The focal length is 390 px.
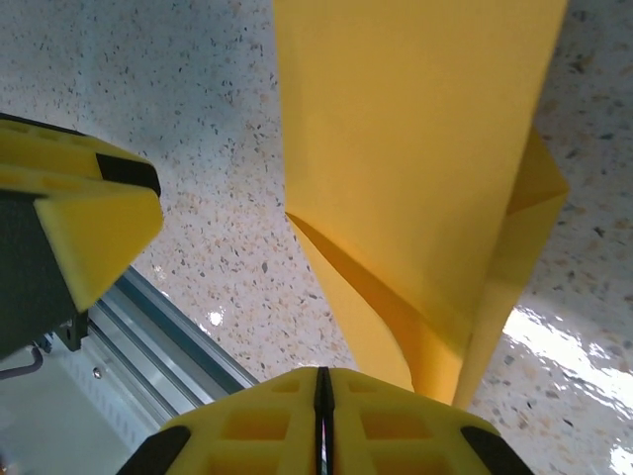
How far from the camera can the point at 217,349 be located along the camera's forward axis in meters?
0.230

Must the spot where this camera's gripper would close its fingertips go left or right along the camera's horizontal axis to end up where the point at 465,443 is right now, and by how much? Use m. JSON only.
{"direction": "right", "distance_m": 0.020}

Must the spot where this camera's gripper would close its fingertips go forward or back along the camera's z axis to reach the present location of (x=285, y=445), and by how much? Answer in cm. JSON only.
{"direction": "back", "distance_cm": 3.6}

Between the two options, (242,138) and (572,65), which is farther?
(242,138)

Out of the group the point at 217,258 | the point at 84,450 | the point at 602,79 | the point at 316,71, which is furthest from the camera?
the point at 84,450

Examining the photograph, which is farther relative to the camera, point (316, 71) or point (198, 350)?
point (198, 350)

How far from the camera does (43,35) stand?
0.832 feet

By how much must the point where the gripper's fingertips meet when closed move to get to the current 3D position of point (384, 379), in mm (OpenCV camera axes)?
(23, 16, 50)

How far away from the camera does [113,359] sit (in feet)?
0.987

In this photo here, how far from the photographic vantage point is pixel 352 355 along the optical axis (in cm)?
16.0

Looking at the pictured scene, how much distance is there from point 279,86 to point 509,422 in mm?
149

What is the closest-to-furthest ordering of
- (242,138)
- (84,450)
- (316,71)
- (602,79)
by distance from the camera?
(602,79) → (316,71) → (242,138) → (84,450)

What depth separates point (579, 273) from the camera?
0.359 ft

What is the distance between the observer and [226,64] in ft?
0.550

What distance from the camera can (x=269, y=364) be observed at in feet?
0.642

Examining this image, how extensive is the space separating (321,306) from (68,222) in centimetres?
10.0

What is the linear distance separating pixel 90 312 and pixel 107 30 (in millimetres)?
208

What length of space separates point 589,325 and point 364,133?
0.283ft

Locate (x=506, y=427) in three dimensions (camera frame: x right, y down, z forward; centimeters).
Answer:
(6.5, 6.4, 13.1)

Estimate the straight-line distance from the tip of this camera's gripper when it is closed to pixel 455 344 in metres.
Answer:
0.043

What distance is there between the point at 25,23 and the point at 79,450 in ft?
1.276

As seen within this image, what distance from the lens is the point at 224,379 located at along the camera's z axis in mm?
228

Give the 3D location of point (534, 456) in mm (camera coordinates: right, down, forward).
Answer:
(73, 72, 128)

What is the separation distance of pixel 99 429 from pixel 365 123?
37.5 cm

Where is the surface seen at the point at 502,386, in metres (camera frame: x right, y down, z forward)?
(0.062, 0.049, 0.129)

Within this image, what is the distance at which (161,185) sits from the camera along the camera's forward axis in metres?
0.214

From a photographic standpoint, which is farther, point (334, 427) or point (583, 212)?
point (583, 212)
